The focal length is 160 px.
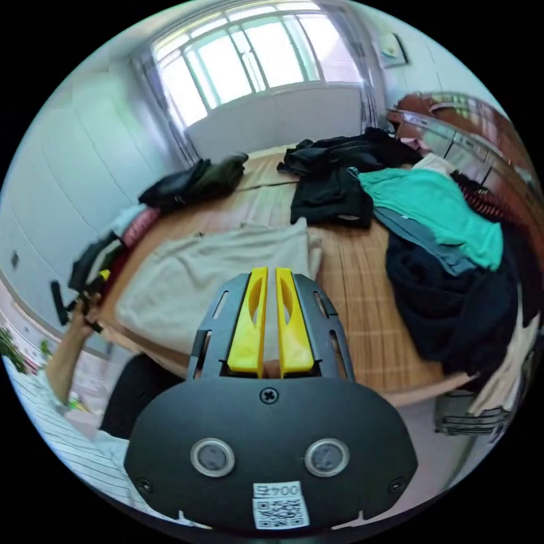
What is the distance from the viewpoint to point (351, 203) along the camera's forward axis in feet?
1.32

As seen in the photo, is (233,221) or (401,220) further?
(233,221)

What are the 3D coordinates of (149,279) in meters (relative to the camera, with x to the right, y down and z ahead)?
(-0.425, 0.010, 0.447)

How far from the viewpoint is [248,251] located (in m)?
0.42

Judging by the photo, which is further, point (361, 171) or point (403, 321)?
point (361, 171)

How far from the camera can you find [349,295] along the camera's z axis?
1.011 ft

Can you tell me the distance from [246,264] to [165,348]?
0.31 metres

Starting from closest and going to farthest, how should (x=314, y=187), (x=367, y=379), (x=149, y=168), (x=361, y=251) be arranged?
(x=367, y=379) < (x=361, y=251) < (x=314, y=187) < (x=149, y=168)

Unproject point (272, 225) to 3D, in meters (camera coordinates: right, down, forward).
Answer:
(-0.002, -0.164, 0.499)

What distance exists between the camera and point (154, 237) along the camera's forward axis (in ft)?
2.43

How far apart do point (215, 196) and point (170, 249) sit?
0.41m

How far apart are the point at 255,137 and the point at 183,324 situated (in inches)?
91.82

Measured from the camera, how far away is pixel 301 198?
0.53 m

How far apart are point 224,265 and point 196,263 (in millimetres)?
109

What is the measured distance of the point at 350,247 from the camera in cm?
37.9

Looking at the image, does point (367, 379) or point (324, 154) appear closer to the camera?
point (367, 379)

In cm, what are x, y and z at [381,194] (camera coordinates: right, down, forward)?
(39.6, -29.7, 45.2)

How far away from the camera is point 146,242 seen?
74.7cm

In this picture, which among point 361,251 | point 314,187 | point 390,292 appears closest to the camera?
point 390,292

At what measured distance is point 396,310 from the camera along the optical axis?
25.6 cm

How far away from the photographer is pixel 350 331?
26.5cm

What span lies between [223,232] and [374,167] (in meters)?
0.75

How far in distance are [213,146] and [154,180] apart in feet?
3.20
